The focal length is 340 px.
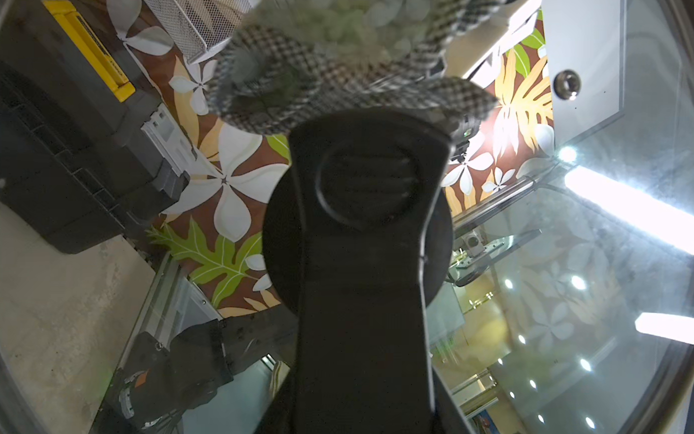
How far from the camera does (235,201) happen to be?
0.717 meters

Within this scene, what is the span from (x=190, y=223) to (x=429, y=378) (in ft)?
2.399

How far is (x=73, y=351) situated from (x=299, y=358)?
521 mm

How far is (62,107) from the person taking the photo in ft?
1.326

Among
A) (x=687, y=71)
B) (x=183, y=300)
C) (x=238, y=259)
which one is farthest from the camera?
(x=238, y=259)

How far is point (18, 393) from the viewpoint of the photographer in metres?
0.128

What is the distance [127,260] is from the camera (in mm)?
620

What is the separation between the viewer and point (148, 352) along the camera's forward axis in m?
0.560

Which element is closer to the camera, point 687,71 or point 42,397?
point 687,71

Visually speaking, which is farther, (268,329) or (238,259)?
(238,259)

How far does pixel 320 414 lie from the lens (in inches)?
2.89

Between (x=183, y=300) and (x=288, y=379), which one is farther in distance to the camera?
(x=183, y=300)

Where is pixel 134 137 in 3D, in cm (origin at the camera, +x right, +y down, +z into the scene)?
(-27.7, -9.9, 45.0)

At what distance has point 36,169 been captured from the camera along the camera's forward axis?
42.9 centimetres

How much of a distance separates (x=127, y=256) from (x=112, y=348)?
6.46 inches

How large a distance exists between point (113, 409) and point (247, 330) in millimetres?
188

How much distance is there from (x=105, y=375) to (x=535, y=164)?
948 millimetres

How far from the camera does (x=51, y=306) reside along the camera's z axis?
453 millimetres

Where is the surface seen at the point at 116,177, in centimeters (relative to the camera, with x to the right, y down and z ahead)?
(-29.7, -5.0, 45.2)

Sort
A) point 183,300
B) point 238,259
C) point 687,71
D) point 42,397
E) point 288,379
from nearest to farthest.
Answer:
point 288,379 → point 687,71 → point 42,397 → point 183,300 → point 238,259

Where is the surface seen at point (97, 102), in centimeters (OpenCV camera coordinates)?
(-30.0, -13.1, 41.6)

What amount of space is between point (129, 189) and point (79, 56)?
158 millimetres

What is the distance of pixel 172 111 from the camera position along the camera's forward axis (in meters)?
0.623
